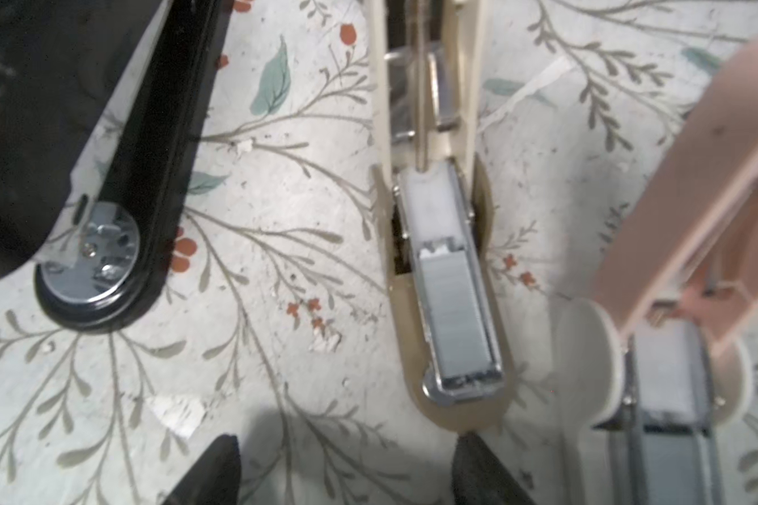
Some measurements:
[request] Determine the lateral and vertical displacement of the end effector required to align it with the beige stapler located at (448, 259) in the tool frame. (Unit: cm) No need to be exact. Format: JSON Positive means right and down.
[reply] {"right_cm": 3, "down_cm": -4}
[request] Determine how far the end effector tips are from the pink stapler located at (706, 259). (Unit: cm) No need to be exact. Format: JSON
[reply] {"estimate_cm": 9}
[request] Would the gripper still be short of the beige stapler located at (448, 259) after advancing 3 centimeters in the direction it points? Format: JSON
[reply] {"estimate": false}
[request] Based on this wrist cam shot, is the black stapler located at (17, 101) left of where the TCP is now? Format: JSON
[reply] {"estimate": true}
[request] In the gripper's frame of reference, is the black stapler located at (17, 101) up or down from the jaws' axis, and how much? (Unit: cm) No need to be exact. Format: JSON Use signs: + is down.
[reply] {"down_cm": -8}
